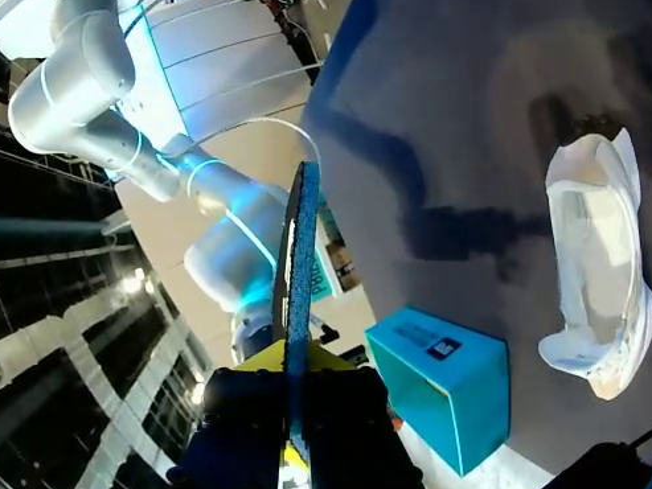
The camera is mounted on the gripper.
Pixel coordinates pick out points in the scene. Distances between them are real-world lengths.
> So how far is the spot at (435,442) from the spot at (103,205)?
The distance separating the spot at (435,442) and the spot at (103,205) is roughly 8.95 m.
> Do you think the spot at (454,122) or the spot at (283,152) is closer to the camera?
In the comparison between the spot at (454,122) and the spot at (283,152), the closer to the camera is the spot at (454,122).
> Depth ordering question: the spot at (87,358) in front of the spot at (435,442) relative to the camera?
no
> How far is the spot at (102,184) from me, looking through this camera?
Along the camera's viewing axis, the spot at (102,184) is 6.12 m out.
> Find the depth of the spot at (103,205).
In camera coordinates, the spot at (103,205) has a depth of 6.22 m.
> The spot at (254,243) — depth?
The z-distance from the camera to the spot at (254,243) is 0.35 m.
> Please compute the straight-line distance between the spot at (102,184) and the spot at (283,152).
The real-world distance between the spot at (102,184) and the spot at (283,152) is approximately 7.45 m.
